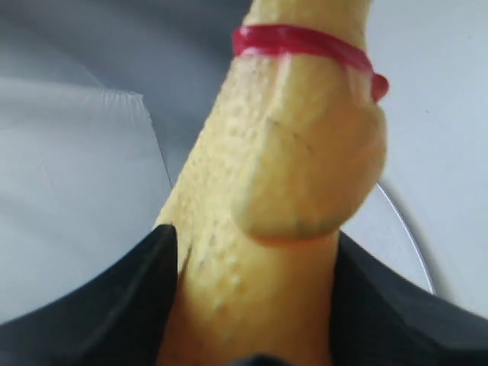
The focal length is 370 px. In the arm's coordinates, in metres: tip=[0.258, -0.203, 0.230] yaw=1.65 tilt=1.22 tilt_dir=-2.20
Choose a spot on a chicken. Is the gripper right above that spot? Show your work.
Chicken: pixel (253, 297)
Where the gripper would land: right of the picture
Error right in the picture: about 0.027 m, after correcting for the viewing angle (in raw pixels, the point is left of the landing spot)
Error up in the picture: about -0.008 m
Picture right, in the arm's axes = (cos(yaw), sin(yaw)) = (cos(1.65), sin(1.65)) = (-0.079, 0.997)
Picture up, in the arm's axes = (-sin(yaw), cos(yaw)) = (-0.997, -0.079)
Move = error right * picture right + error up * picture up = 0.027 * (-0.079, 0.997) + (-0.008) * (-0.997, -0.079) = (0.006, 0.028) m
Goal = tip + move = (0.258, -0.203) + (0.006, 0.028) = (0.264, -0.175) m
Length of the move = sqrt(0.006^2 + 0.028^2) = 0.029 m
Lined up (within 0.02 m)? 0.029 >= 0.02, so no
